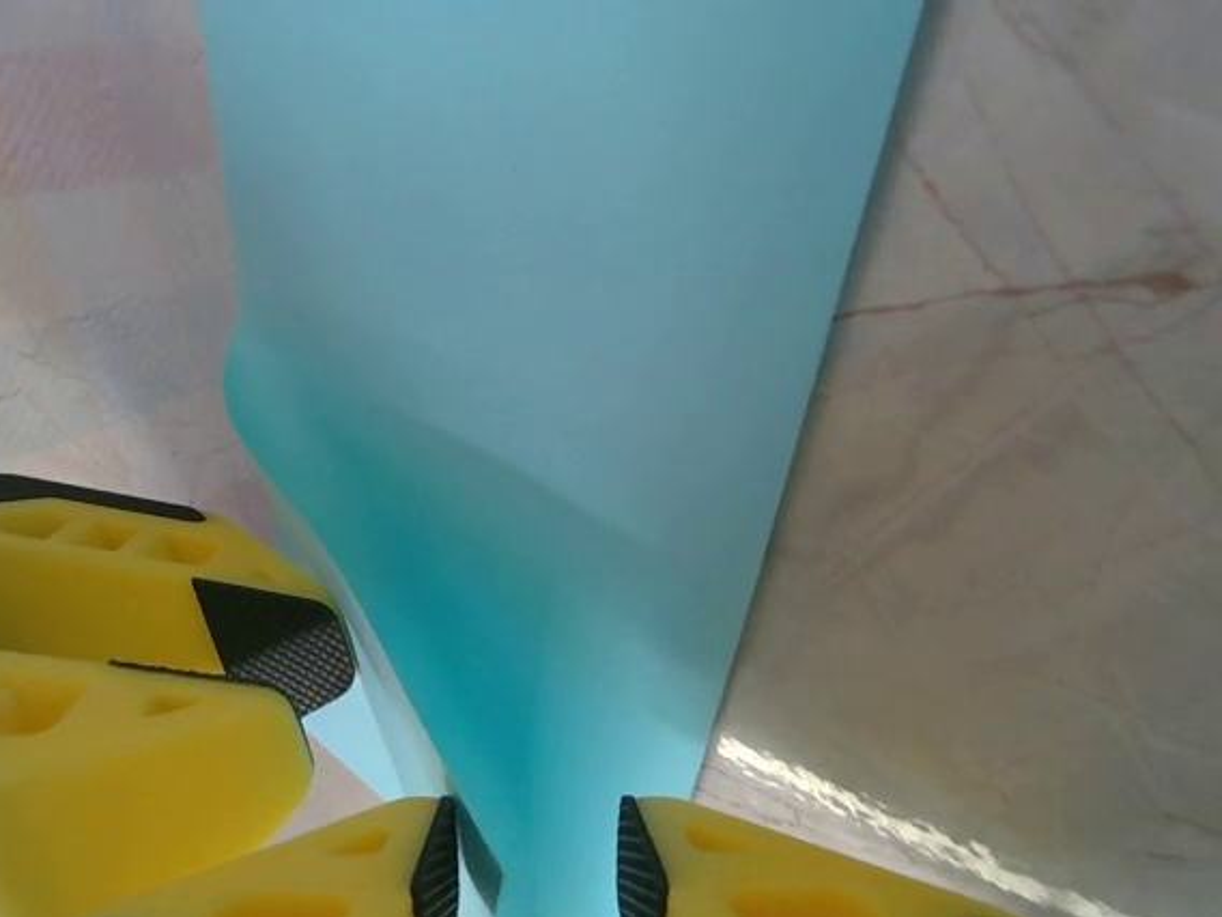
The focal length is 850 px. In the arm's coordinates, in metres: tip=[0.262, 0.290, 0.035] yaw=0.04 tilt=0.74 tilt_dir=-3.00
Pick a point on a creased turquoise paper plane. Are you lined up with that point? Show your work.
Creased turquoise paper plane: pixel (545, 235)
Where the gripper would land if lowered straight down: (664, 718)
Error right in the image ≈ -0.019 m
Error up in the image ≈ 0.058 m
Image right, in the arm's axes = (cos(yaw), sin(yaw)) = (cos(0.04), sin(0.04)) = (0.999, 0.040)
Image up, in the arm's axes = (-sin(yaw), cos(yaw)) = (-0.040, 0.999)
Move = error right × image right + error up × image up = -0.019 × (0.999, 0.040) + 0.058 × (-0.040, 0.999) = (-0.021, 0.057) m
Target = tip + move = (0.262, 0.290) + (-0.021, 0.057) = (0.241, 0.347) m
Length of the move = √((-0.021)² + 0.057²) = 0.061 m
Lined up (within 0.02 m)? 0.061 ≥ 0.02, so no
